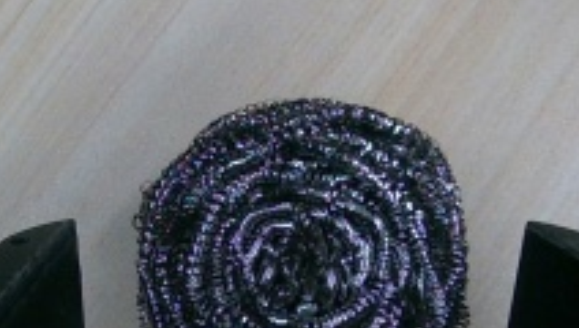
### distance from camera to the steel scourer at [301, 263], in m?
0.092 metres

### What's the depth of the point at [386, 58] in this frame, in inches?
5.6 inches

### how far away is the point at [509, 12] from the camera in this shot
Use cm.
14.6 centimetres

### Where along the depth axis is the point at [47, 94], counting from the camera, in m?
0.139 metres

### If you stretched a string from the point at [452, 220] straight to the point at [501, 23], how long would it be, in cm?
6.7 centimetres

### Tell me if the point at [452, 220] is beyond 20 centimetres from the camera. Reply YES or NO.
NO

